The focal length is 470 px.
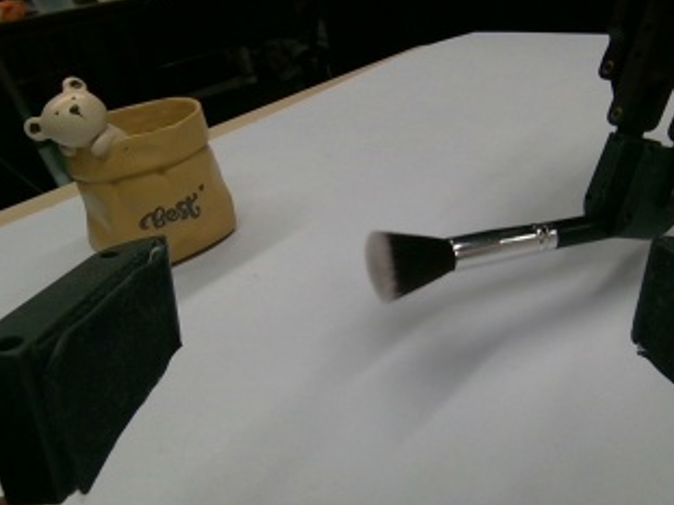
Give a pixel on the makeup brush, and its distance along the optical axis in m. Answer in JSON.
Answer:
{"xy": [456, 252], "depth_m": 0.182}

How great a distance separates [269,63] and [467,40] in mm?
1325

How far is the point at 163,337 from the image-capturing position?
0.091 m

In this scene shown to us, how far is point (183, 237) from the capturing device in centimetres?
27.5

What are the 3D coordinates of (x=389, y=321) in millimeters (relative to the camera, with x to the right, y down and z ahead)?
(24, 31, 213)

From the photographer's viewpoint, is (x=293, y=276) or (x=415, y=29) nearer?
(x=293, y=276)

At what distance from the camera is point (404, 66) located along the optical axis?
57.5 cm

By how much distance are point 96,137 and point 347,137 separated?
219 millimetres

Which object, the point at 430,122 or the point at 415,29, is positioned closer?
the point at 430,122

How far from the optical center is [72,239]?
0.337 meters

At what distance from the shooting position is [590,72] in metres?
0.457

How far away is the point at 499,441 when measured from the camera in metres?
0.155

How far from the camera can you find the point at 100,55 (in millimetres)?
1612

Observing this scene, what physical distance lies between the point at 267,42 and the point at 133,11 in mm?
311

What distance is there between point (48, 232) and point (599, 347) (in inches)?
14.09

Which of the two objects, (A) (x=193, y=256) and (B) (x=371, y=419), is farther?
(A) (x=193, y=256)

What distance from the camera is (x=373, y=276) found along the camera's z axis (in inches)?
7.39

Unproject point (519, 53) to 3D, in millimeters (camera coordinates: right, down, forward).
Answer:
(223, -244, 557)
